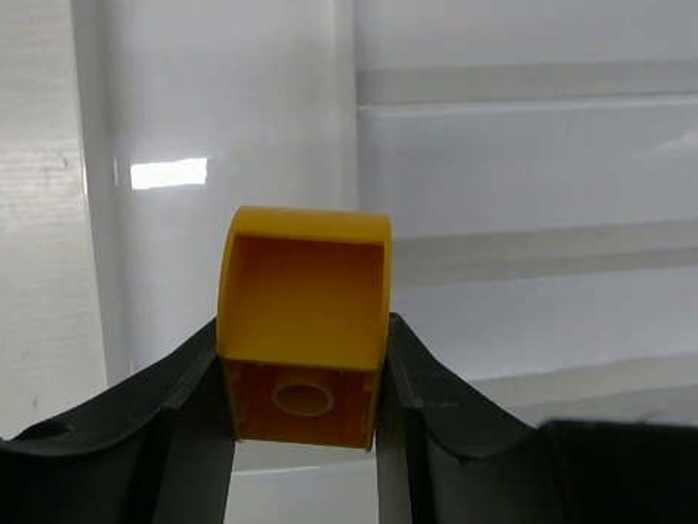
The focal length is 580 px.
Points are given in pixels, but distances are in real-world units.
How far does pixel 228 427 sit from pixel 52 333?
0.196 m

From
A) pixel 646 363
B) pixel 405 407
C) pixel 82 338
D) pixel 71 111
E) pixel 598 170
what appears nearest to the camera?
pixel 405 407

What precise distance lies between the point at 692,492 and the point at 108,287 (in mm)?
278

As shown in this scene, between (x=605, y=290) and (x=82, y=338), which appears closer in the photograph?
(x=82, y=338)

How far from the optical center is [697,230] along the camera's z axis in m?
0.317

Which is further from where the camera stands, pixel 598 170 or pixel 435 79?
pixel 598 170

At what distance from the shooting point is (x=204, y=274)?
0.929 feet

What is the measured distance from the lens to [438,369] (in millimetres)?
103

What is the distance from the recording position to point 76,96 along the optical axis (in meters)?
0.258

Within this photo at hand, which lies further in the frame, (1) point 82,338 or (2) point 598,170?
(2) point 598,170

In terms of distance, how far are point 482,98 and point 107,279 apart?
20.2cm

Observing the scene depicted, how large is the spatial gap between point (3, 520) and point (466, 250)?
0.887 feet

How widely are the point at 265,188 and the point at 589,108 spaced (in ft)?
0.546

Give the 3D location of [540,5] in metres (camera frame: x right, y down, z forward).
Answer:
(0.092, -0.123, 0.280)

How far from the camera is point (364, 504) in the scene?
12.72 inches

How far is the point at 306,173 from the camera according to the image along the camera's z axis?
28.0 centimetres

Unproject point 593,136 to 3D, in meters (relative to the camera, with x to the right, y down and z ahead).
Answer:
(0.124, -0.063, 0.297)

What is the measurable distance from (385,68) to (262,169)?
7.5 cm

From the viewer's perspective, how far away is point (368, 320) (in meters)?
0.117

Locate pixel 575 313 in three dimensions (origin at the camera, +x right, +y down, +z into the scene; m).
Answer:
(0.122, 0.027, 0.316)

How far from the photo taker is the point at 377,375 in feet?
0.378

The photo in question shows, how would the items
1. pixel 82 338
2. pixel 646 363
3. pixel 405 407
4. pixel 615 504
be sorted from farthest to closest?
pixel 646 363, pixel 82 338, pixel 405 407, pixel 615 504

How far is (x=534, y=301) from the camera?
311mm
